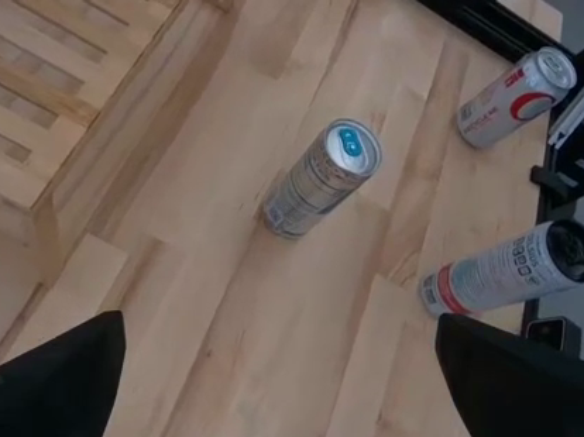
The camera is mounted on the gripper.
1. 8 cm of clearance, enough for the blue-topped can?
yes
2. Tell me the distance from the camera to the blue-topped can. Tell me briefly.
Roughly 34.7 cm from the viewpoint.
